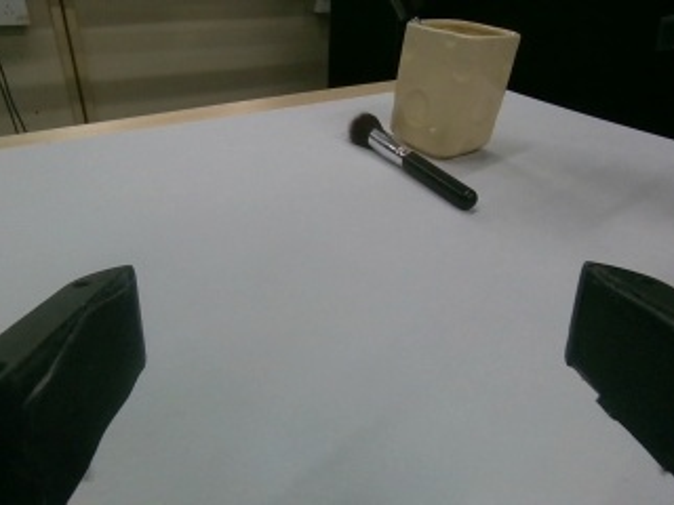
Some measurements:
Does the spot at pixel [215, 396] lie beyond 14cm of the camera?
Yes
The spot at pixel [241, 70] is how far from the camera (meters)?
1.675
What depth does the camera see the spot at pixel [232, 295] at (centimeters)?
25.0
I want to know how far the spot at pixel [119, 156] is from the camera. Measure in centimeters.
37.8
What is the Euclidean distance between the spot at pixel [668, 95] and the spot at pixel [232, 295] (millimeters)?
864
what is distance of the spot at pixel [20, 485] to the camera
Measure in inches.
2.3
